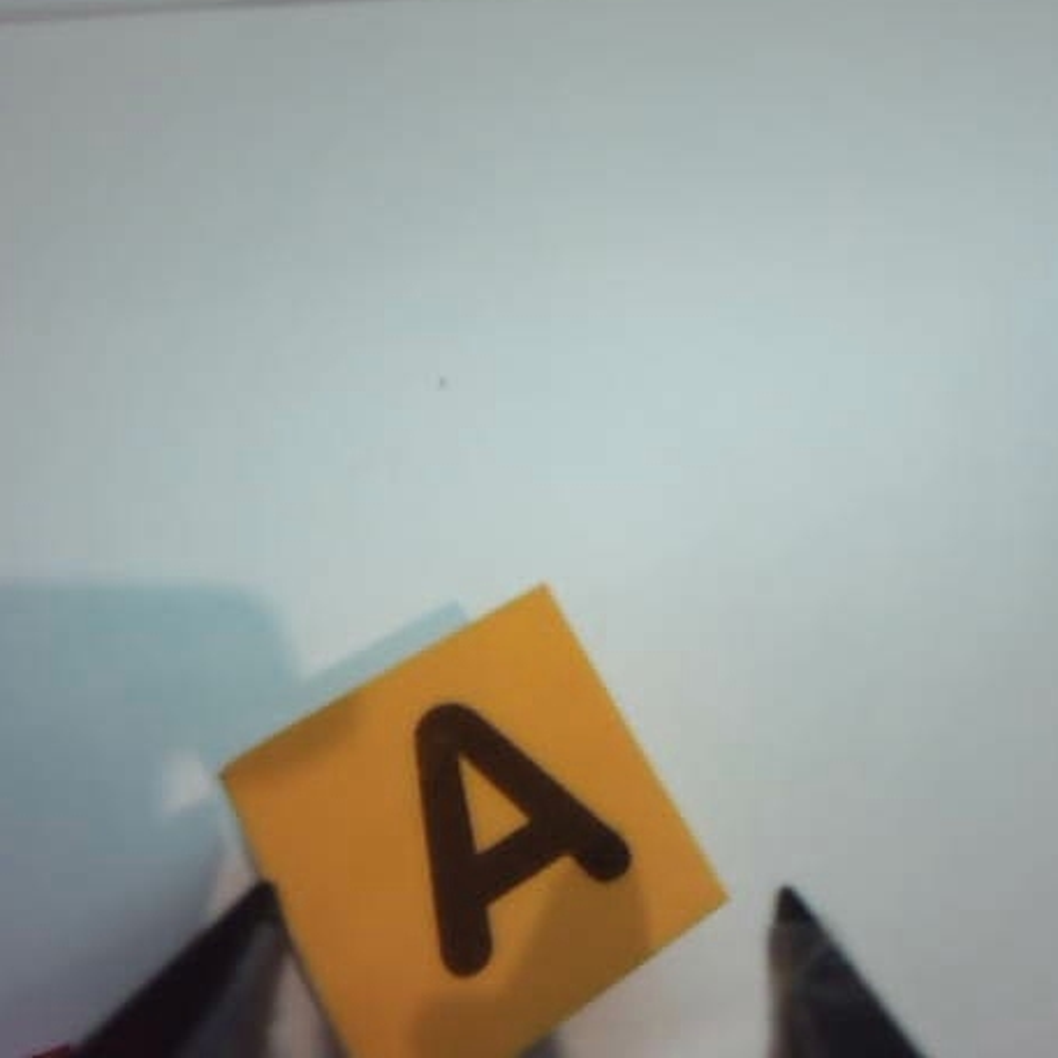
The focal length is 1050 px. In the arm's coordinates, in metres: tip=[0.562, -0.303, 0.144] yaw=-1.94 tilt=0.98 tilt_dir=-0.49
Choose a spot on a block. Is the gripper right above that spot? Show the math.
Block: pixel (468, 839)
Spot straight below the gripper: (492, 951)
Error right in the image ≈ -0.005 m
Error up in the image ≈ 0.012 m
Image right, in the arm's axes = (cos(yaw), sin(yaw)) = (cos(-1.94), sin(-1.94)) = (-0.361, -0.933)
Image up, in the arm's axes = (-sin(yaw), cos(yaw)) = (0.933, -0.361)
Move = error right × image right + error up × image up = -0.005 × (-0.361, -0.933) + 0.012 × (0.933, -0.361) = (0.013, 0.000) m
Goal = tip + move = (0.562, -0.303) + (0.013, 0.000) = (0.575, -0.303) m
Length of the move = √(0.013² + 0.000²) = 0.013 m
Lined up (within 0.02 m)? 0.013 < 0.02, so yes
